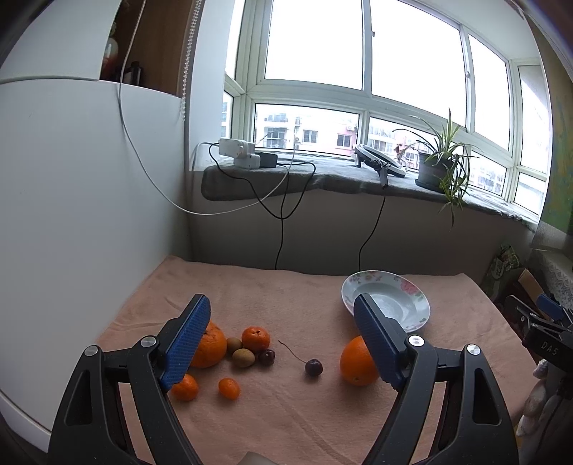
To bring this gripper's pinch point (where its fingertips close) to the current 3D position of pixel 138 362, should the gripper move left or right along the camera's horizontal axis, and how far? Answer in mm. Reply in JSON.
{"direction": "left", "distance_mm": 53}

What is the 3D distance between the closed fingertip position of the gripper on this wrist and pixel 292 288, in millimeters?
303

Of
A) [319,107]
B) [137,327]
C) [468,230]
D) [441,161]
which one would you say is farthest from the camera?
[319,107]

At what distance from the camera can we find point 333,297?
411 millimetres

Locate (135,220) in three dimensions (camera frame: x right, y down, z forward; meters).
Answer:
(-0.278, -0.033, 0.349)

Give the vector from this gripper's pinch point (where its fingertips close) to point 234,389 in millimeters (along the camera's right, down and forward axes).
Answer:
(-56, 145, 82)

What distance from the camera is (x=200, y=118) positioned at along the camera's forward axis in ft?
1.796

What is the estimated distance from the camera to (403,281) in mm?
411

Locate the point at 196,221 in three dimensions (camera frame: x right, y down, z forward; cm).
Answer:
(-24.8, -4.8, 59.9)

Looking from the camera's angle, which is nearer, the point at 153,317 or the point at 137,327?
the point at 137,327

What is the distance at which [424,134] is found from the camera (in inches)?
44.95

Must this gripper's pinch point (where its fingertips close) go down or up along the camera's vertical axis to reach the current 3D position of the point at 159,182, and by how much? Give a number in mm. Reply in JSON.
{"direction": "up", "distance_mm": 157}

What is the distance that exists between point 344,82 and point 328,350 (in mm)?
1361

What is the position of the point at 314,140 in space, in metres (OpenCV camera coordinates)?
(0.196, -0.595, 1.242)

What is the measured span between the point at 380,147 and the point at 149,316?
141.7cm

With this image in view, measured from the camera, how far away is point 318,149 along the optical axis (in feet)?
4.146

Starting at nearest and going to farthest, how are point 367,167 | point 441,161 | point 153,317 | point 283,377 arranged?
point 283,377 → point 153,317 → point 441,161 → point 367,167

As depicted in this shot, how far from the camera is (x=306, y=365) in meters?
0.256

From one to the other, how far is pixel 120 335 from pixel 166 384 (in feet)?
1.032

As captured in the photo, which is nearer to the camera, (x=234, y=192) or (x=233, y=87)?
(x=234, y=192)

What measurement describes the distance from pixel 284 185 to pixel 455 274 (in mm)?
721

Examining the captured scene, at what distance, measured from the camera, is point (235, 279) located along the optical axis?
44.0cm

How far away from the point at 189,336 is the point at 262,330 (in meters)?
0.227

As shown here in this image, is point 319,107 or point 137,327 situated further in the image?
point 319,107

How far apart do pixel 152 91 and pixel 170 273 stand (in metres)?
0.391

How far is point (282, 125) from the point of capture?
1.203 m

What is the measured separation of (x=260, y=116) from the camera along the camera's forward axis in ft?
3.857
